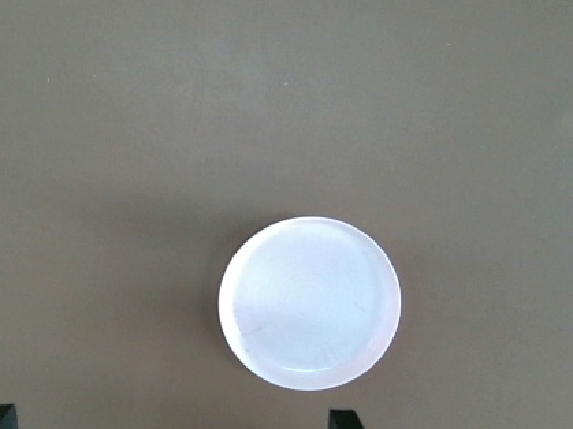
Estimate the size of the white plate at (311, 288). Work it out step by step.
Real size ≈ 18.5 cm
Edges: (219, 303), (400, 303)
Apparent size = 400 - 219 = 181 px
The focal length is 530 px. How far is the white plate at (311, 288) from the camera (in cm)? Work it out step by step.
Depth = focal length × real size / apparent size = 530 × 18.5 / 181 = 54.2 cm
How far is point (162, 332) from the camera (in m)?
0.578
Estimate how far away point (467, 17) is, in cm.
50.6
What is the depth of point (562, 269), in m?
0.539
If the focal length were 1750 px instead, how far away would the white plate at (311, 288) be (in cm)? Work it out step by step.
Depth = focal length × real size / apparent size = 1750 × 18.5 / 181 = 178.9 cm
